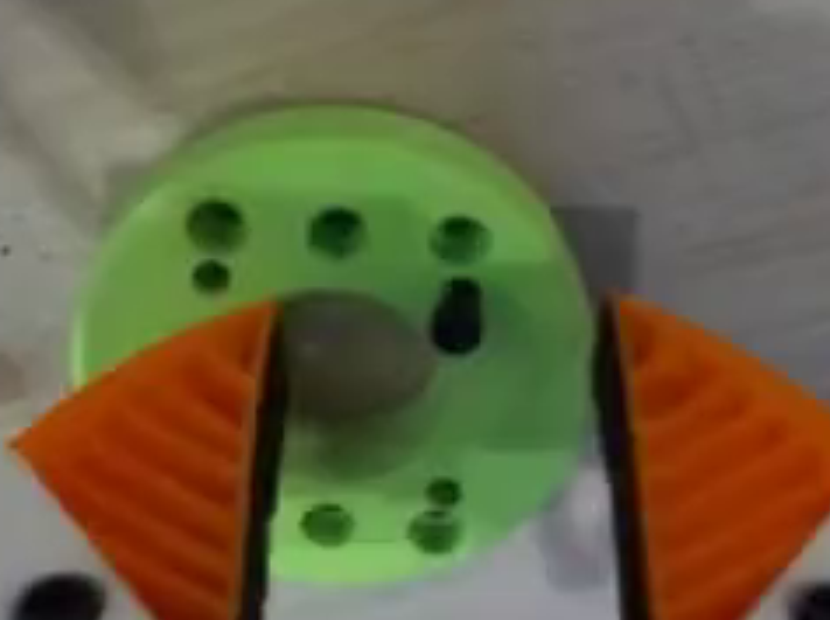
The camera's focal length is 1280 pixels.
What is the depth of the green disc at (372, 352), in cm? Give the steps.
Actual span: about 8.8 cm
Edge pixels: (172, 155), (535, 511)
Span in the image = sqrt((535 - 172)^2 + (511 - 155)^2) = 508 px
Distance from the camera = focal length * actual span / span in the image = 1280 * 8.8 / 508 = 22.2 cm
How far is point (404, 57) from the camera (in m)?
0.208
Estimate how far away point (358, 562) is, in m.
0.233
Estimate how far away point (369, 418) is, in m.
0.230
